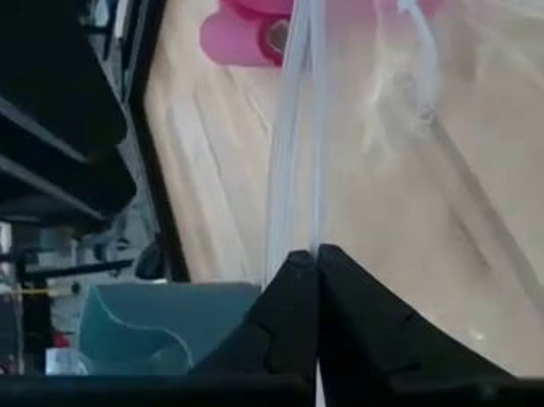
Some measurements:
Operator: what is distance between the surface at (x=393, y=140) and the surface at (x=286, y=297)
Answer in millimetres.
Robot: Best guess: 187 millimetres.
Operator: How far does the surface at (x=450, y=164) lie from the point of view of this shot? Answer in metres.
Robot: It's about 0.222 metres away.
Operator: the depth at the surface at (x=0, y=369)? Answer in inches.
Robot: The depth is 102.4 inches.
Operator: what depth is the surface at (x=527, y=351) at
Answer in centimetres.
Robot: It's about 19.8 centimetres away.
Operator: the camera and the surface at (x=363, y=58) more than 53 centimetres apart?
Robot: No
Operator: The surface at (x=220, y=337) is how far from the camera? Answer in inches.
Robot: Close to 12.9 inches.
